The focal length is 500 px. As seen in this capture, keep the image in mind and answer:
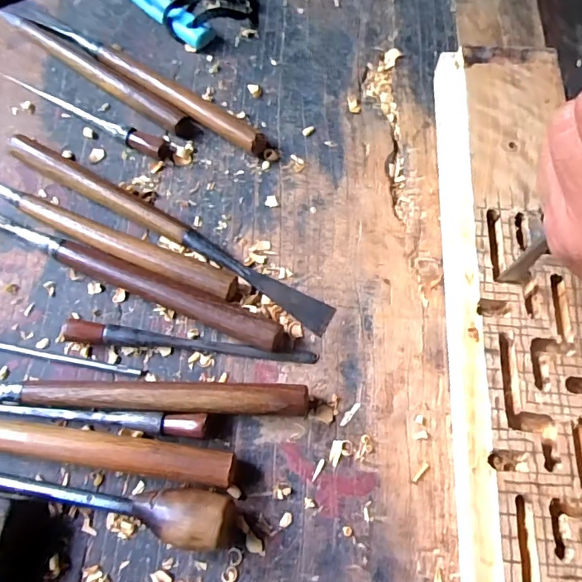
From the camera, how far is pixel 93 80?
1.246 ft

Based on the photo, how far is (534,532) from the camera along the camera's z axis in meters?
0.23

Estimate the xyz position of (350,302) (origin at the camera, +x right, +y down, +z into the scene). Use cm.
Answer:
(3.7, 0.7, 31.3)

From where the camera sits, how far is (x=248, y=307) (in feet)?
0.97

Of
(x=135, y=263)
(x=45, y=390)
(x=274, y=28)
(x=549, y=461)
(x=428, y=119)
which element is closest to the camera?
(x=549, y=461)

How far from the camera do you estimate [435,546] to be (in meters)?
0.26

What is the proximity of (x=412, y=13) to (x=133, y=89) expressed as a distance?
0.781 ft

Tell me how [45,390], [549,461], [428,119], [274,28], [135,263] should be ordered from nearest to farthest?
1. [549,461]
2. [45,390]
3. [135,263]
4. [428,119]
5. [274,28]

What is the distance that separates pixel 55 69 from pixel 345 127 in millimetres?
234

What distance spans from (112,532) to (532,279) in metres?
0.28

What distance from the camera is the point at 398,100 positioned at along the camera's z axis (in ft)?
1.25

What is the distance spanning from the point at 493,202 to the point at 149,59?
0.28m

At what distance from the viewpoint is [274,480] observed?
273 millimetres

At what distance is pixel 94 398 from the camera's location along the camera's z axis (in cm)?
27.8

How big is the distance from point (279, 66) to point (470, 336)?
259 mm

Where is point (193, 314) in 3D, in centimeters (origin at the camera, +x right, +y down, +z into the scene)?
(-5.8, 1.4, 29.8)

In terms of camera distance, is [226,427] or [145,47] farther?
[145,47]

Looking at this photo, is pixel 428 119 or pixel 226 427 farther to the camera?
pixel 428 119

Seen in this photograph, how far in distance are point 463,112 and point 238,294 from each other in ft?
0.64

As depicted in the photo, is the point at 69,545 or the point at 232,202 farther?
the point at 232,202

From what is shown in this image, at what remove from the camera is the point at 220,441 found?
0.925ft

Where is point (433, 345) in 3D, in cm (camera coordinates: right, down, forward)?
(8.7, 3.3, 30.1)

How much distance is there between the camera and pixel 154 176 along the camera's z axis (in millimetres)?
355
